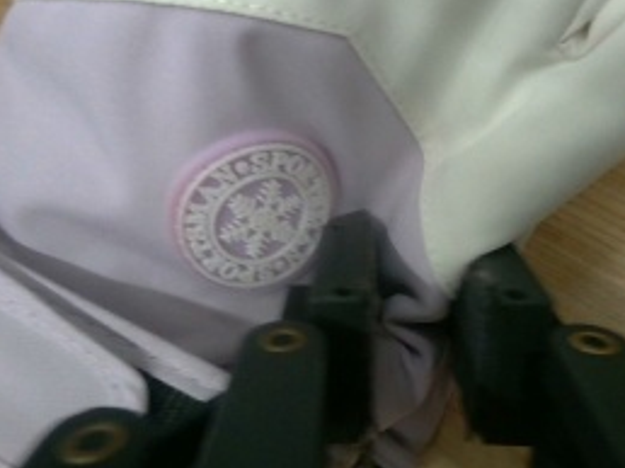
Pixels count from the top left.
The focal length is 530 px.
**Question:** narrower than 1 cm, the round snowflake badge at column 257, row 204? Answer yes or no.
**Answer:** No

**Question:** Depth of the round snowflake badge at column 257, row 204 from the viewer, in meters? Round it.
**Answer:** About 0.08 m

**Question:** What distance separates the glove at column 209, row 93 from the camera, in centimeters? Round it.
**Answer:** About 7 cm

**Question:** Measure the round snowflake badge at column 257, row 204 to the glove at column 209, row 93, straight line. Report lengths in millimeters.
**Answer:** About 18 mm

